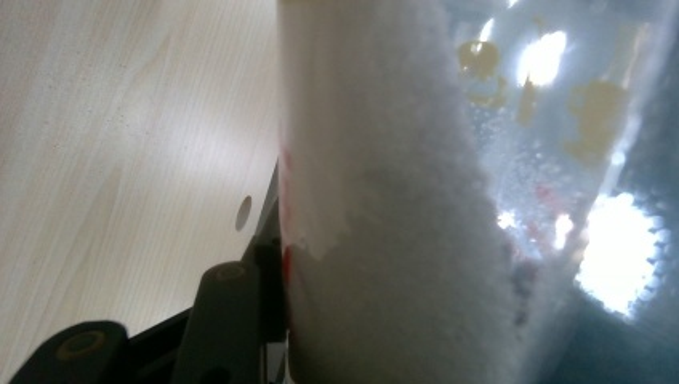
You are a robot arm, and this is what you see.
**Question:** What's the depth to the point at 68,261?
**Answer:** about 7.5 inches

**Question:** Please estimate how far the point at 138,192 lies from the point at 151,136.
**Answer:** about 1.6 inches

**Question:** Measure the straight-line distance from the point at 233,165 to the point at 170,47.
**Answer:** about 7.6 inches

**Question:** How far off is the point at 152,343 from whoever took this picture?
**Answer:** about 2.5 inches

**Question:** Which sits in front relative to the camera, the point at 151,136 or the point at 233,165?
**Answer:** the point at 151,136

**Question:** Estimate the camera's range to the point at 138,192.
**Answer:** about 9.4 inches

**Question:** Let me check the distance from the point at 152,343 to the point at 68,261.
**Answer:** about 6.8 inches

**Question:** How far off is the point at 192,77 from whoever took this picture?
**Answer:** about 10.3 inches

